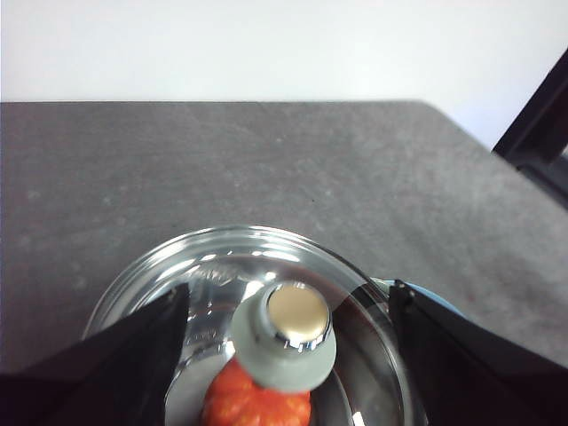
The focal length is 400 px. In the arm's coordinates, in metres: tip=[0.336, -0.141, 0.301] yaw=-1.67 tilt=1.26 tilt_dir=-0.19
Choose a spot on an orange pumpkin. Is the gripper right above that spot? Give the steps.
Orange pumpkin: at (258, 404)
Where the gripper would land: below the image
Gap right in the image ≈ 0.024 m
Gap up in the image ≈ 0.043 m
Image right, in the arm's axes = (cos(yaw), sin(yaw)) = (cos(-1.67), sin(-1.67)) = (-0.099, -0.995)
Image up, in the arm's axes = (-sin(yaw), cos(yaw)) = (0.995, -0.099)
Move = gap right × image right + gap up × image up = 0.024 × (-0.099, -0.995) + 0.043 × (0.995, -0.099) = (0.040, -0.028) m
Goal = tip + move = (0.336, -0.141) + (0.040, -0.028) = (0.376, -0.169) m
Distance to move = √(0.040² + (-0.028)²) = 0.049 m
Lined up (within 0.02 m)? 0.049 ≥ 0.02, so no
